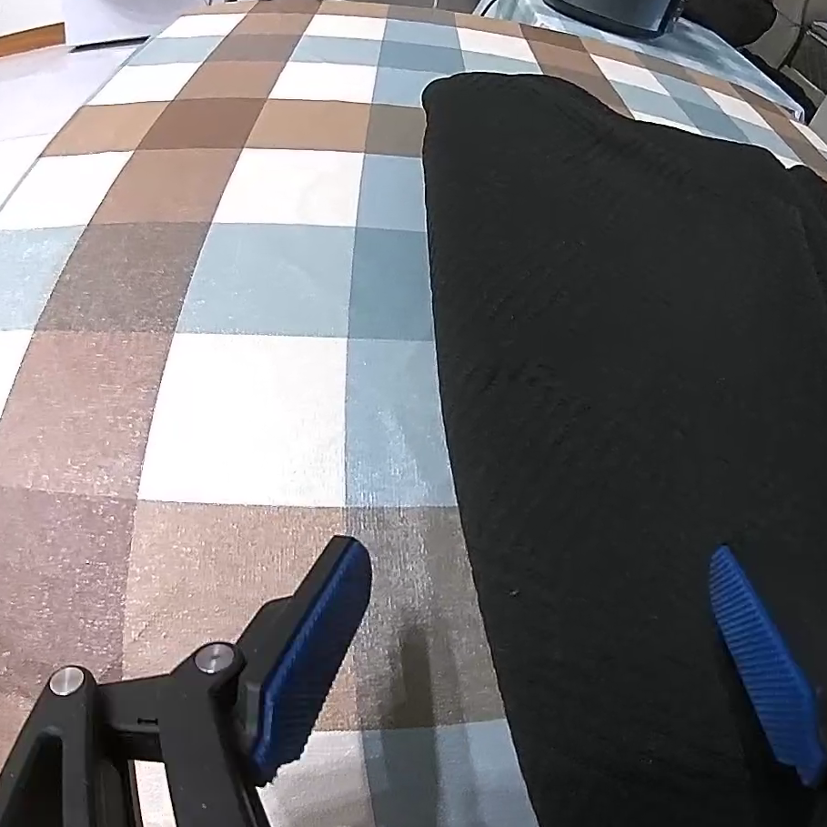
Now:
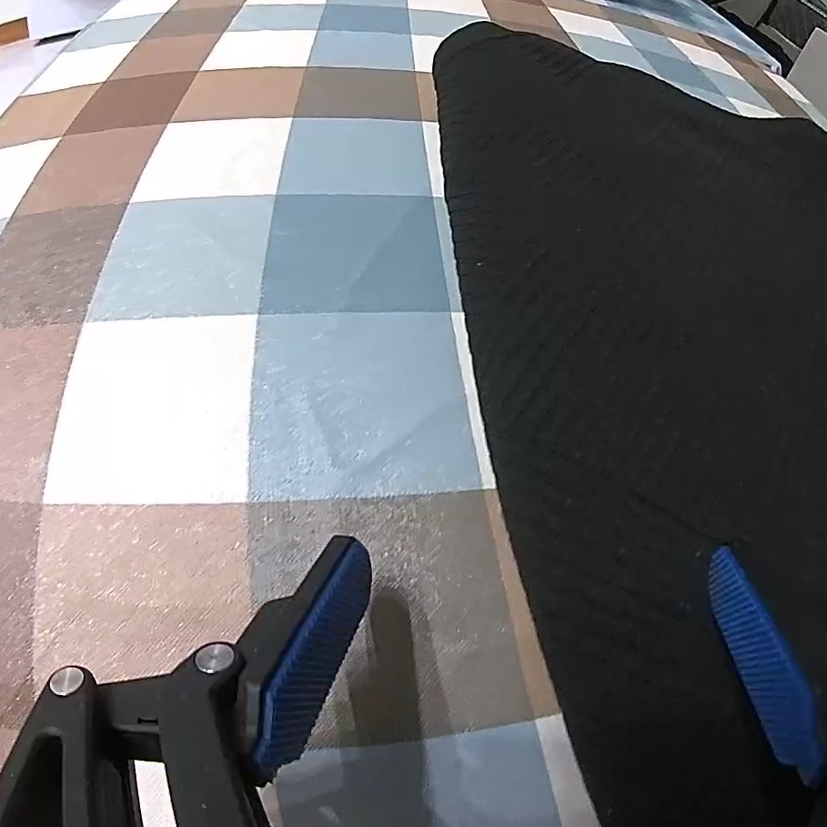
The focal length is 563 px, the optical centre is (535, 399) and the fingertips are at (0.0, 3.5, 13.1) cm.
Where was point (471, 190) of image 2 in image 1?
[506, 234]
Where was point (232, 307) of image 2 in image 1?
[320, 330]
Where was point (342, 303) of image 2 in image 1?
[423, 333]
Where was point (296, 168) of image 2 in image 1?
[371, 203]
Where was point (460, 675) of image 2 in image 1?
[475, 678]
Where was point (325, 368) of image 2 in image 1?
[412, 391]
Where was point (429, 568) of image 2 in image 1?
[468, 574]
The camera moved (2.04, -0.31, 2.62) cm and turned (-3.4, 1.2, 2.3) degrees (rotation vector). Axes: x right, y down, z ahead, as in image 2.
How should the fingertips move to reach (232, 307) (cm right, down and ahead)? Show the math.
In image 1: (320, 330)
Lens distortion: too large to triangulate
Estimated depth ≈ 18.6 cm
Right of the camera ≈ -11.3 cm
Down from the camera ≈ -3.4 cm
From the fingertips = (right, down, depth) - fingertips = (-11.3, -3.4, 18.6) - (0.0, 3.5, 13.1) = (-11.3, -6.9, 5.5) cm
Between the fingers? no
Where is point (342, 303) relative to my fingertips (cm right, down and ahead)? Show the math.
In image 1: (423, 333)
Lens distortion: too large to triangulate
Estimated depth ≈ 20.2 cm
Right of the camera ≈ -7.3 cm
Down from the camera ≈ -3.7 cm
From the fingertips = (right, down, depth) - fingertips = (-7.3, -3.7, 20.2) - (0.0, 3.5, 13.1) = (-7.3, -7.2, 7.1) cm
Between the fingers? no
